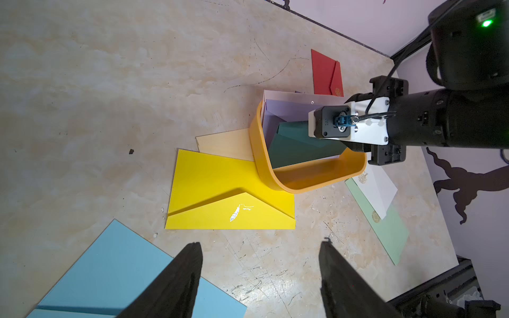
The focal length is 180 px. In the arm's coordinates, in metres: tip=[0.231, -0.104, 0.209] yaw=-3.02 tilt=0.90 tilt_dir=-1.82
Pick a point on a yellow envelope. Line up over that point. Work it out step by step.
Yellow envelope: at (220, 187)
Going straight down, the gripper lands at: (201, 233)
Error right in the image ≈ 0.023 m
Error up in the image ≈ 0.065 m
Image right, in the arm's axes = (cos(yaw), sin(yaw)) = (cos(-3.02), sin(-3.02)) = (-0.993, -0.121)
Image up, in the arm's axes = (-sin(yaw), cos(yaw)) = (0.121, -0.993)
Move = error right × image right + error up × image up = 0.023 × (-0.993, -0.121) + 0.065 × (0.121, -0.993) = (-0.015, -0.067) m
Goal = tip + move = (0.231, -0.104) + (-0.015, -0.067) = (0.216, -0.171) m
Distance to move = √((-0.015)² + (-0.067)²) = 0.069 m
Lined up before the move (within 0.02 m)? 0.069 ≥ 0.02, so no
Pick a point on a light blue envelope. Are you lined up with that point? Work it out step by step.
Light blue envelope: at (109, 275)
Going straight down, the gripper lands at: (201, 233)
Error right in the image ≈ -0.103 m
Error up in the image ≈ -0.042 m
Image right, in the arm's axes = (cos(yaw), sin(yaw)) = (cos(-3.02), sin(-3.02)) = (-0.993, -0.121)
Image up, in the arm's axes = (-sin(yaw), cos(yaw)) = (0.121, -0.993)
Move = error right × image right + error up × image up = -0.103 × (-0.993, -0.121) + (-0.042) × (0.121, -0.993) = (0.097, 0.054) m
Goal = tip + move = (0.231, -0.104) + (0.097, 0.054) = (0.328, -0.050) m
Distance to move = √(0.097² + 0.054²) = 0.111 m
Lined up (within 0.02 m)? 0.111 ≥ 0.02, so no
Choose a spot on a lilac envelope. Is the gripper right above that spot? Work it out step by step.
Lilac envelope: at (289, 109)
Going straight down, the gripper lands at: (201, 233)
Error right in the image ≈ 0.117 m
Error up in the image ≈ 0.184 m
Image right, in the arm's axes = (cos(yaw), sin(yaw)) = (cos(-3.02), sin(-3.02)) = (-0.993, -0.121)
Image up, in the arm's axes = (-sin(yaw), cos(yaw)) = (0.121, -0.993)
Move = error right × image right + error up × image up = 0.117 × (-0.993, -0.121) + 0.184 × (0.121, -0.993) = (-0.094, -0.197) m
Goal = tip + move = (0.231, -0.104) + (-0.094, -0.197) = (0.137, -0.301) m
Distance to move = √((-0.094)² + (-0.197)²) = 0.218 m
Lined up (within 0.02 m)? 0.218 ≥ 0.02, so no
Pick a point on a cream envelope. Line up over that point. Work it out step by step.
Cream envelope: at (225, 143)
Going straight down, the gripper lands at: (201, 233)
Error right in the image ≈ 0.027 m
Error up in the image ≈ 0.139 m
Image right, in the arm's axes = (cos(yaw), sin(yaw)) = (cos(-3.02), sin(-3.02)) = (-0.993, -0.121)
Image up, in the arm's axes = (-sin(yaw), cos(yaw)) = (0.121, -0.993)
Move = error right × image right + error up × image up = 0.027 × (-0.993, -0.121) + 0.139 × (0.121, -0.993) = (-0.010, -0.141) m
Goal = tip + move = (0.231, -0.104) + (-0.010, -0.141) = (0.221, -0.245) m
Distance to move = √((-0.010)² + (-0.141)²) = 0.141 m
Lined up before the move (within 0.02 m)? 0.141 ≥ 0.02, so no
